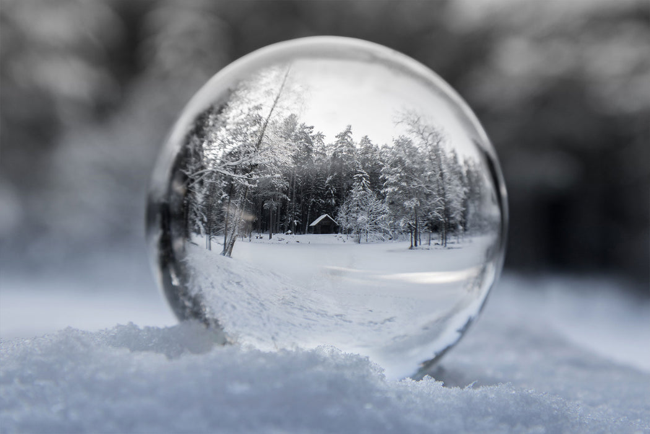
is the camera less than 200 millimetres away from the spot at pixel x=308, y=299

Yes.

Give the depth of the glass sphere @ x=329, y=206 relative to the camera. Answer in mm.

161 millimetres.

Tell me if the spot at pixel x=381, y=190 is nearer to the camera than 70 millimetres.

No.

Tell me how far into the scene the spot at pixel x=324, y=123 sits, measured from the camera. Answer in mm.

162 millimetres.

